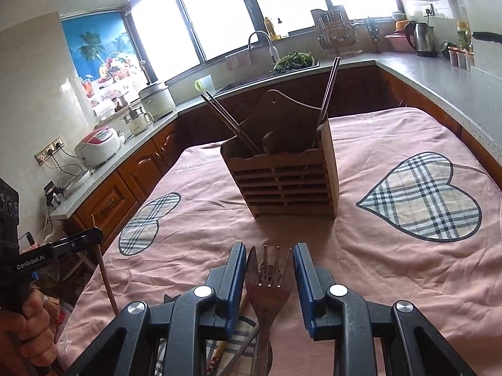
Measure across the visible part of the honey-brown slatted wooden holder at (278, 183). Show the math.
Physical size ~ 18.6 cm
Opposite edges: (279, 214), (280, 92)
Apparent size = sqrt((280 - 279)**2 + (214 - 92)**2) = 122 px
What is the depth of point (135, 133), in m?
1.461
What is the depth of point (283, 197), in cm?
33.3
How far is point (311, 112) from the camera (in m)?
0.298
